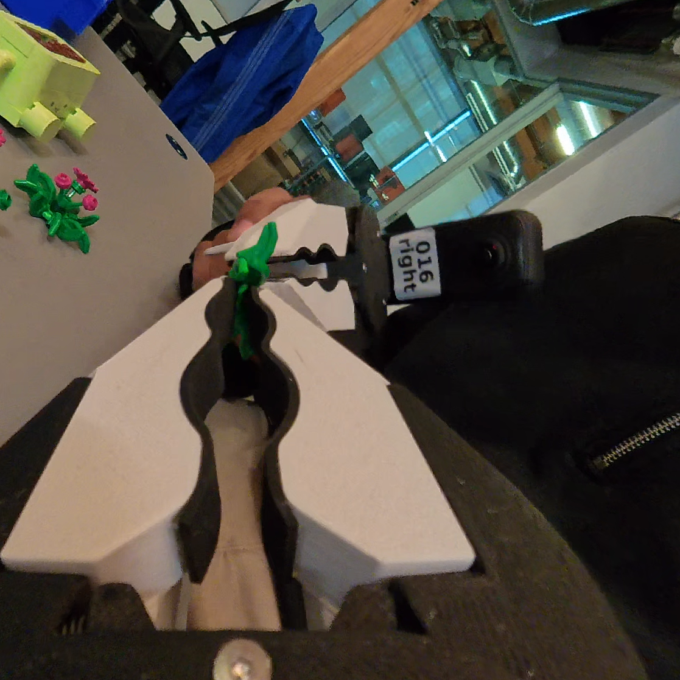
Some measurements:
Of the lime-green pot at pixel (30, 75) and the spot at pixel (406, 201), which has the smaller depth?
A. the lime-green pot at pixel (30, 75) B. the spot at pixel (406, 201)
A. the lime-green pot at pixel (30, 75)
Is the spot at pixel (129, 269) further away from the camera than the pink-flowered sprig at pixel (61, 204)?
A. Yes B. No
A. Yes
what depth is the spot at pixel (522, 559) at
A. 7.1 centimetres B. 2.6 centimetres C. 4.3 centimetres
A. 7.1 centimetres
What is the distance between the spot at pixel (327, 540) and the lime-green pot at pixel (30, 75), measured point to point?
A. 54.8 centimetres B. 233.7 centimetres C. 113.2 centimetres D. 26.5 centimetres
D. 26.5 centimetres
